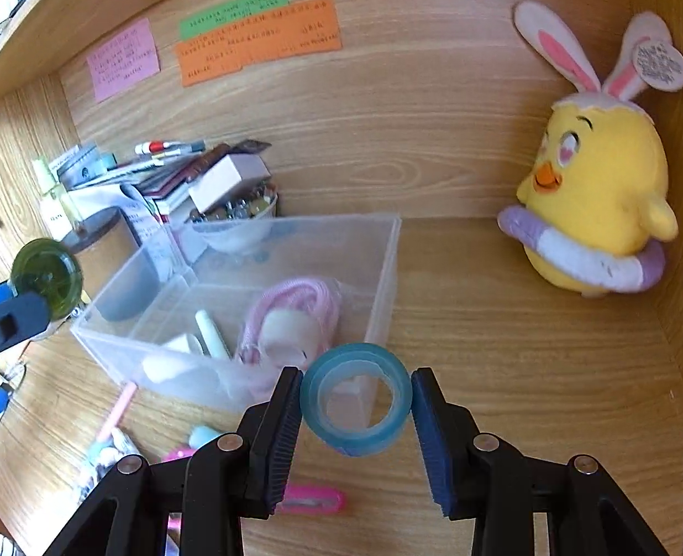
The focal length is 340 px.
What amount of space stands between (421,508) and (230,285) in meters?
0.284

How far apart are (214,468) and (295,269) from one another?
10.63 inches

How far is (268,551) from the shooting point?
0.150 metres

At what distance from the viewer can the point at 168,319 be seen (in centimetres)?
33.0

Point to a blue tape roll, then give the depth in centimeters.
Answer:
(357, 400), 17.6 centimeters

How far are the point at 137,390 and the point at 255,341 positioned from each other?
13.6 centimetres

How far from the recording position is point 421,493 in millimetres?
168

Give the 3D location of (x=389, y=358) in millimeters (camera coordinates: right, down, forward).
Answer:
(17, 27, 114)

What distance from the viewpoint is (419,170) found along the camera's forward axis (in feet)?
1.204

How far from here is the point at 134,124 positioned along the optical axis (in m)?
0.398

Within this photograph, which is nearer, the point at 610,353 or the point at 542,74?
the point at 610,353

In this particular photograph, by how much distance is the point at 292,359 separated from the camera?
0.206m

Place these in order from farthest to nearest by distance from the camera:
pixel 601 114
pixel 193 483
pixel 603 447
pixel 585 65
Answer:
1. pixel 585 65
2. pixel 601 114
3. pixel 603 447
4. pixel 193 483

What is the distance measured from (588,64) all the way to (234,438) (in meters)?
0.361

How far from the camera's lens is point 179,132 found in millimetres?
398

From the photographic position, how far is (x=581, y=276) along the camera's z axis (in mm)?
197

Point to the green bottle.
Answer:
(46, 276)

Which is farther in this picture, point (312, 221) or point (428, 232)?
point (428, 232)

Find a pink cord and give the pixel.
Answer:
(300, 298)

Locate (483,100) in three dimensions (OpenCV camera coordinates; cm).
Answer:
(14.5, -18.5, 29.8)

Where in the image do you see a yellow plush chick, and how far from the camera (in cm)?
[593,209], 19.3 cm
